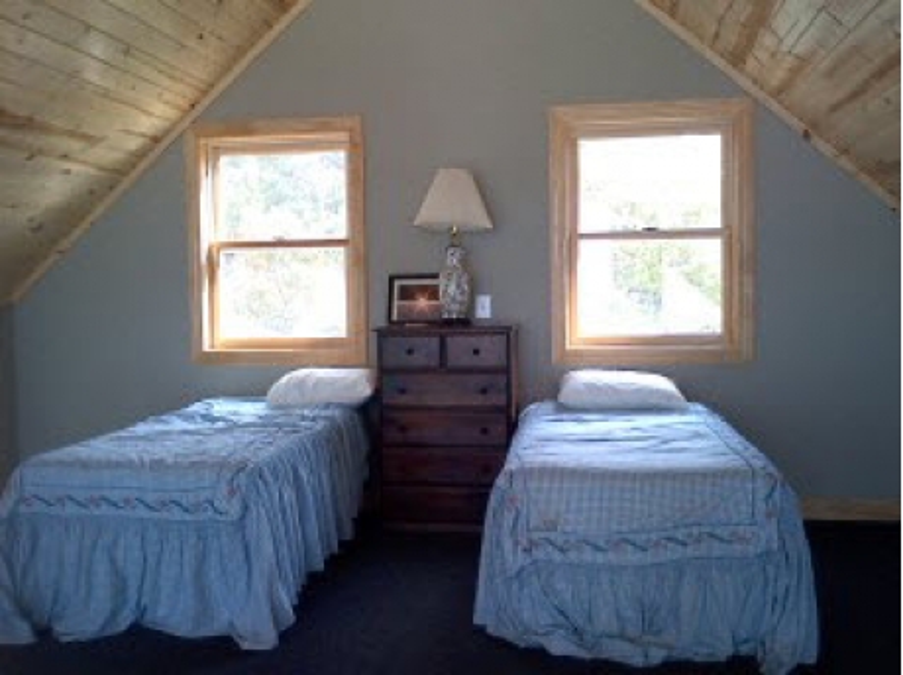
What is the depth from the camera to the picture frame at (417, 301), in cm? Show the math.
Opposite edges: (388, 298), (439, 298)
Physical size parallel to the image plane ~ 25.6 cm
Size in the image = 439 - 388 = 51 px
Focal length ~ 820 px
Depth = focal length * physical size / size in the image = 820 * 25.6 / 51 = 411.6 cm
